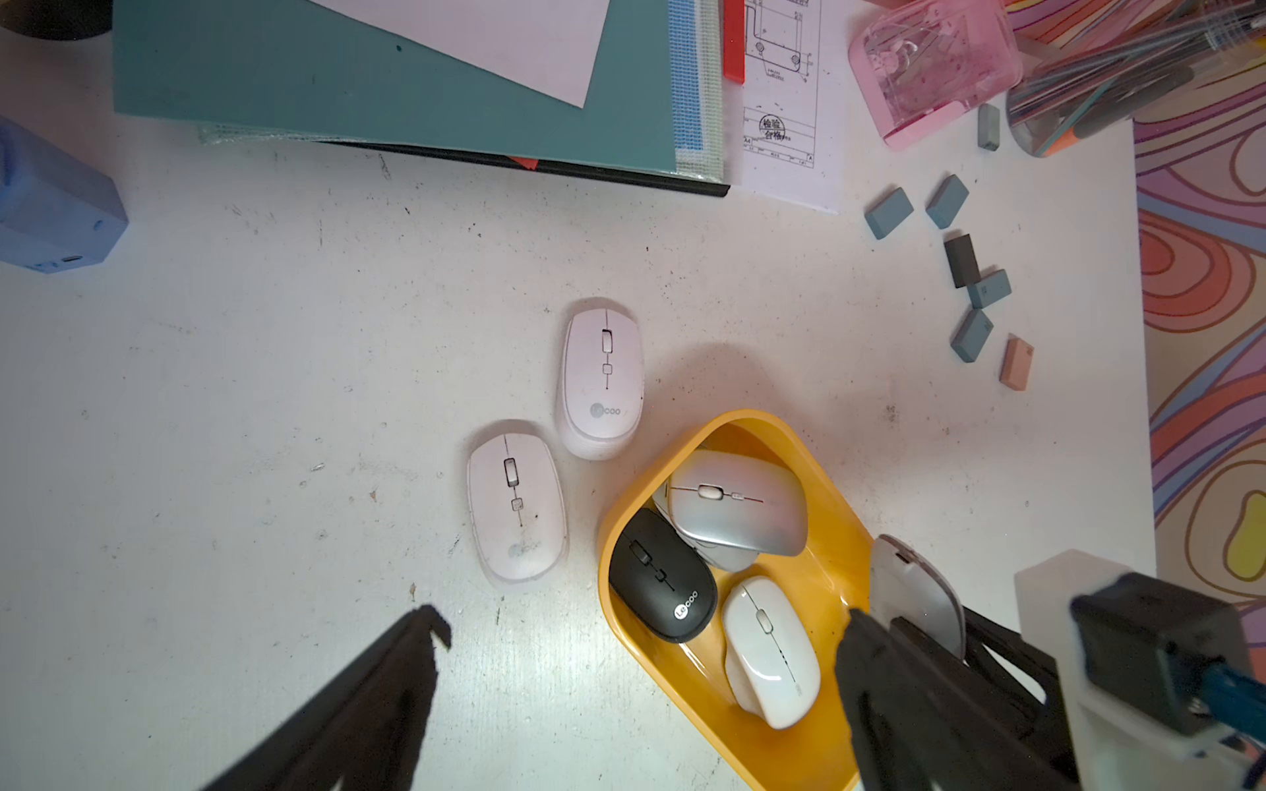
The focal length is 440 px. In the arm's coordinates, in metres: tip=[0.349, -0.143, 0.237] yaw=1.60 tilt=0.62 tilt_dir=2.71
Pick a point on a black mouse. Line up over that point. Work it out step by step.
Black mouse: at (661, 578)
Spot straight below the gripper: (539, 498)
Error right in the picture ≈ 0.082 m
Error up in the picture ≈ -0.054 m
Picture right, in the arm's axes = (cos(yaw), sin(yaw)) = (cos(1.60), sin(1.60)) = (-0.029, 1.000)
Picture up, in the arm's axes = (-sin(yaw), cos(yaw)) = (-1.000, -0.029)
Move = error right · picture right + error up · picture up = 0.082 · (-0.029, 1.000) + (-0.054) · (-1.000, -0.029) = (0.052, 0.084) m
Target = tip + move = (0.349, -0.143) + (0.052, 0.084) = (0.401, -0.059) m
Distance to move = √(0.052² + 0.084²) = 0.099 m
Lined up before the move (within 0.02 m)? 0.099 ≥ 0.02, so no
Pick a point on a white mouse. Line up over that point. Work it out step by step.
White mouse: at (771, 660)
Spot straight below the gripper: (539, 498)
Error right in the picture ≈ 0.168 m
Error up in the picture ≈ -0.117 m
Picture right, in the arm's axes = (cos(yaw), sin(yaw)) = (cos(1.60), sin(1.60)) = (-0.029, 1.000)
Picture up, in the arm's axes = (-sin(yaw), cos(yaw)) = (-1.000, -0.029)
Move = error right · picture right + error up · picture up = 0.168 · (-0.029, 1.000) + (-0.117) · (-1.000, -0.029) = (0.112, 0.171) m
Target = tip + move = (0.349, -0.143) + (0.112, 0.171) = (0.461, 0.028) m
Distance to move = √(0.112² + 0.171²) = 0.204 m
Lined up before the move (within 0.02 m)? 0.204 ≥ 0.02, so no
